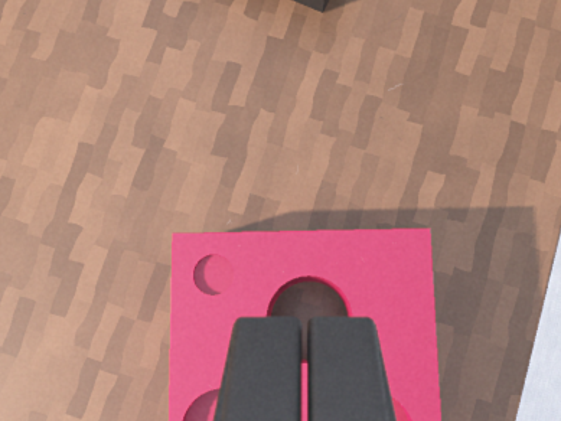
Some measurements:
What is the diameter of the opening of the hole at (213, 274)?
1 inch.
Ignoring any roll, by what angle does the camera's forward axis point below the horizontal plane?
80 degrees.
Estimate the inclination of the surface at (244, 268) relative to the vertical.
90 degrees.
